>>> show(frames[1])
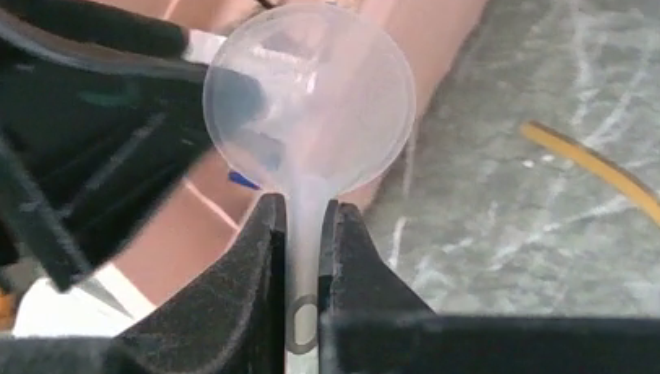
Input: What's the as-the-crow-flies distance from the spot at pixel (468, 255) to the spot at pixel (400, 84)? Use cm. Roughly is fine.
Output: 21
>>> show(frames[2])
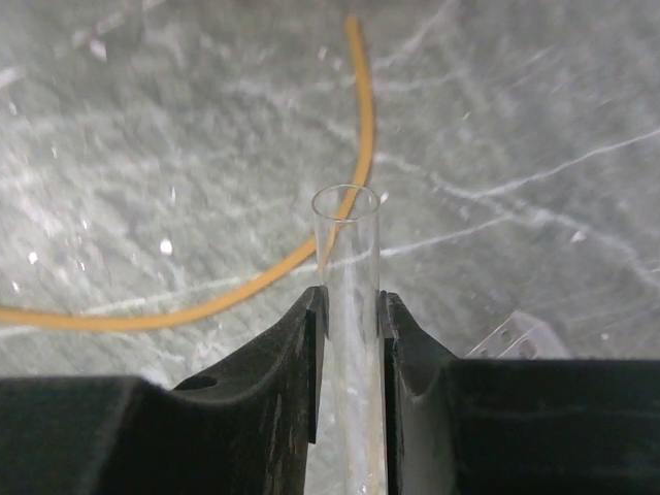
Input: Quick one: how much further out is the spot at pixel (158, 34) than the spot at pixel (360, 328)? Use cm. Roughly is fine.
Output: 10
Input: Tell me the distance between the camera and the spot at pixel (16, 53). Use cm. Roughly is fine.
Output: 25
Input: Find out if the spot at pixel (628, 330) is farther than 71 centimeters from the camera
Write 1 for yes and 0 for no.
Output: 0
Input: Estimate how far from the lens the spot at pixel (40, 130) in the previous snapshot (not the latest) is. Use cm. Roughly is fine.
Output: 18
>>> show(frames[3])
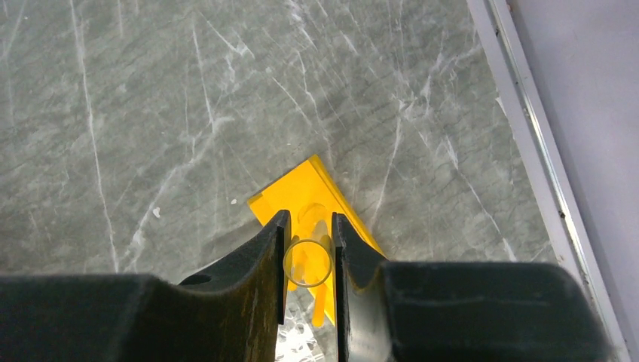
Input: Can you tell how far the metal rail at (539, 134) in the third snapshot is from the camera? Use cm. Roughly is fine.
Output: 31
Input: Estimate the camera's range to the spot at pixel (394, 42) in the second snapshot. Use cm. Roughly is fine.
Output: 27
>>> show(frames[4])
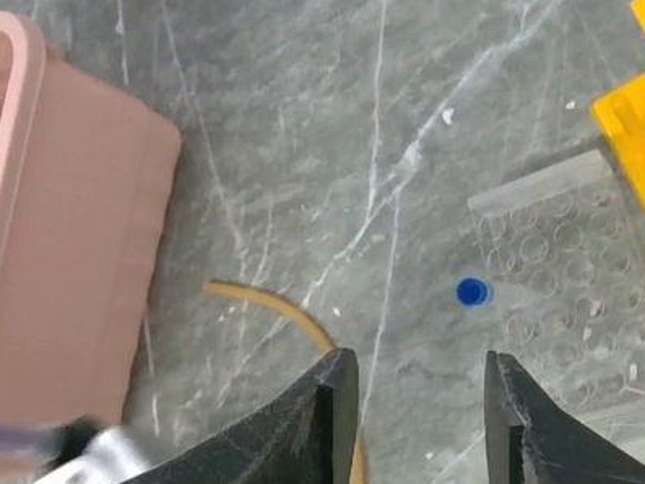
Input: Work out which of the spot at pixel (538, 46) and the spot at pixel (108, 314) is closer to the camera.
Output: spot at pixel (538, 46)
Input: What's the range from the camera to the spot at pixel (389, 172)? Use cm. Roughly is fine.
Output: 45
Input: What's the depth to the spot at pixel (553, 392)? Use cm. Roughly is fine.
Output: 37
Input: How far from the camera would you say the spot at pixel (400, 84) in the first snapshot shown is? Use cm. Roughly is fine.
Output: 21
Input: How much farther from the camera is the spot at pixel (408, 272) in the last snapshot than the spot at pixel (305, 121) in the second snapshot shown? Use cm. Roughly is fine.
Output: 16
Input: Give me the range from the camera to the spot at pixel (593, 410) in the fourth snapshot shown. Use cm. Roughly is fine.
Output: 35
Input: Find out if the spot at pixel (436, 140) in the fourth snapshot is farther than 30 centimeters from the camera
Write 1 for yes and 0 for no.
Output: 1
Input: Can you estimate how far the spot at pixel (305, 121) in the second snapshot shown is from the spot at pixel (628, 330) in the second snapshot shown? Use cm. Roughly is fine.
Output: 27
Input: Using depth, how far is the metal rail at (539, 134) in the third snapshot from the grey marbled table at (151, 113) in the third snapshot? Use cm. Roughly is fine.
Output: 37
